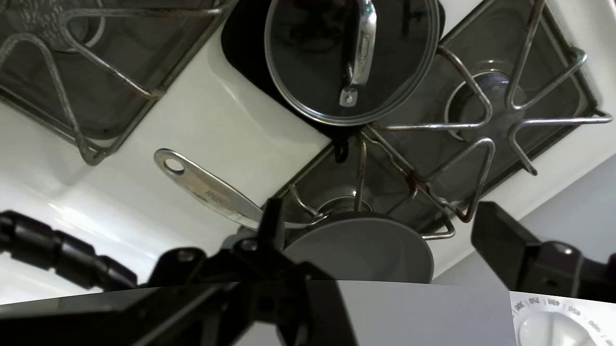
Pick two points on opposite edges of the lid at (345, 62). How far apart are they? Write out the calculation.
True size: about 16.9 cm
Opposite edges: (267, 62), (429, 62)
Apparent size = 429 - 267 = 162 px
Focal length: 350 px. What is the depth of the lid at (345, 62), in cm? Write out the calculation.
Depth = focal length * true size / apparent size = 350 * 16.9 / 162 = 36.5 cm
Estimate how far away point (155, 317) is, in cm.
8.3
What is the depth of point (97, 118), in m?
0.360
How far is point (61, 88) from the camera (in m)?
0.335
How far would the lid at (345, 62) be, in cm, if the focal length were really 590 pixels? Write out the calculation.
Depth = focal length * true size / apparent size = 590 * 16.9 / 162 = 61.5 cm
